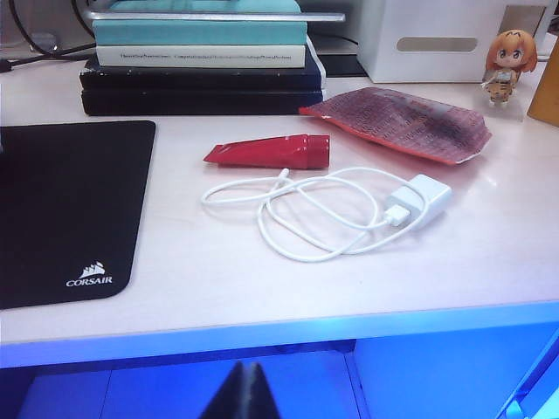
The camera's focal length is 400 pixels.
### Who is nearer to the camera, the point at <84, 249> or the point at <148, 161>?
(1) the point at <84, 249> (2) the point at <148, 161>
1

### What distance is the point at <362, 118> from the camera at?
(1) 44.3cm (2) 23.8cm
1

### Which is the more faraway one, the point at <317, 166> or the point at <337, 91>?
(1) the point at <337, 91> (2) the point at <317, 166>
1

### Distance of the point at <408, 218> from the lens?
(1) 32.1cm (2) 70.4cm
1

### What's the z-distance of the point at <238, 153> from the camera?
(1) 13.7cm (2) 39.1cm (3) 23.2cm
2

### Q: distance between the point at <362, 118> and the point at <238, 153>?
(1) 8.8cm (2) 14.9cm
2

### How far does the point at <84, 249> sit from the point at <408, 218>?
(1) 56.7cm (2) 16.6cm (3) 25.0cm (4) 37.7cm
3

